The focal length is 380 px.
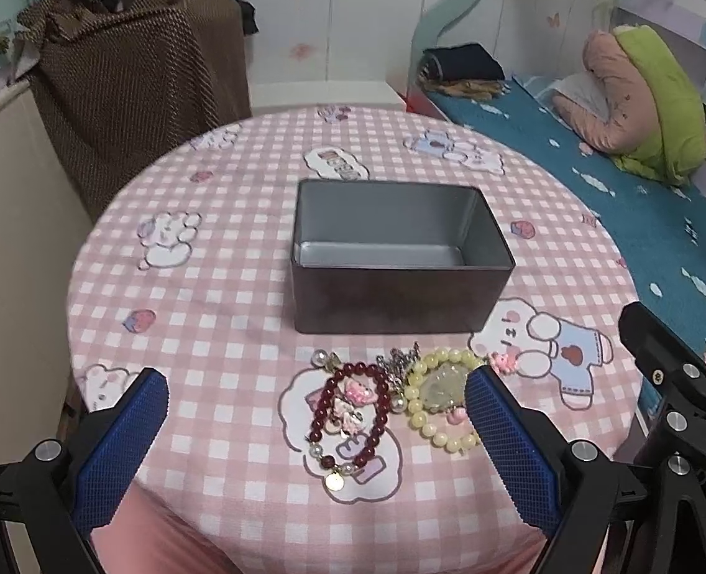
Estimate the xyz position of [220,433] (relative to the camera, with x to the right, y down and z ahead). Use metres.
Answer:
(-0.080, 0.092, 0.216)

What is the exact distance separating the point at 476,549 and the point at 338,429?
11.6cm

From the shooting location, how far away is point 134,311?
0.269 metres

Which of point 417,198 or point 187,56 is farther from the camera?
point 187,56

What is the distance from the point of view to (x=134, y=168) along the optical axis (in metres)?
0.884

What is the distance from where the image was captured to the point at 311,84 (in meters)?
1.501

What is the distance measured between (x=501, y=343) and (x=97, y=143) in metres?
1.064

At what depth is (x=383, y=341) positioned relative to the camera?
0.900 feet

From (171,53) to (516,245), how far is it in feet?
2.662

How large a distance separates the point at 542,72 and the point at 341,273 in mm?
2040

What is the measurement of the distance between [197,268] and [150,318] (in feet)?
0.203

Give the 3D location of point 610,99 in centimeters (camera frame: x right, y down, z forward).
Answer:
(104.0, -71.1, 113.3)

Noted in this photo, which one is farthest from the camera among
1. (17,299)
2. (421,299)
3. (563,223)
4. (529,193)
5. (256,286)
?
(17,299)

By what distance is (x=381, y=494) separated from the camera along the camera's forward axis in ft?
0.658

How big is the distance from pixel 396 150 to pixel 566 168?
0.943 metres

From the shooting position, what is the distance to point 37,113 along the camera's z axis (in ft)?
2.196

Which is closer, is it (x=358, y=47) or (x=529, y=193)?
(x=529, y=193)

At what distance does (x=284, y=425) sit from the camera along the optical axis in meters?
0.225

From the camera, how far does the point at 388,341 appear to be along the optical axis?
27.5cm

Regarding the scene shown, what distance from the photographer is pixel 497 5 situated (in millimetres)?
1336

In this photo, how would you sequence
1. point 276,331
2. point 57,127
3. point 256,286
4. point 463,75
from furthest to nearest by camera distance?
1. point 463,75
2. point 57,127
3. point 256,286
4. point 276,331

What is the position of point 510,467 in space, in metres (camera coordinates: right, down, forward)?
(0.040, 0.046, 0.084)

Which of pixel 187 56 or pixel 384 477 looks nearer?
pixel 384 477
